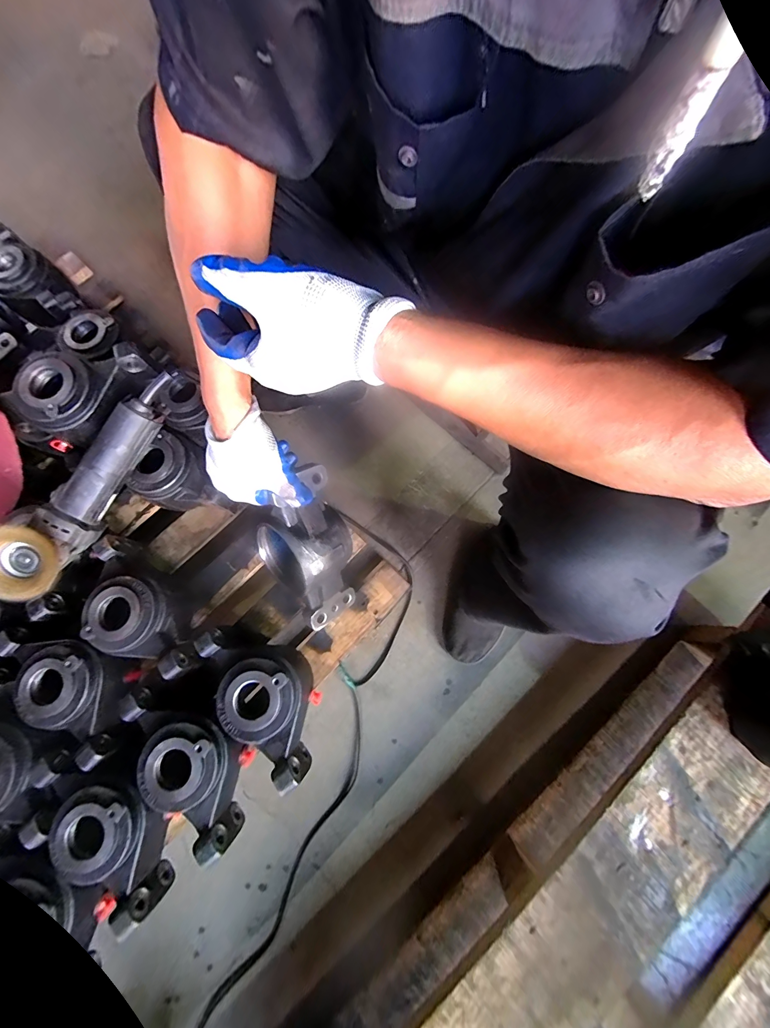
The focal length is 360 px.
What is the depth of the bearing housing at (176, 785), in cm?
48.1
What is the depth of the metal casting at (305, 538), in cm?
49.6
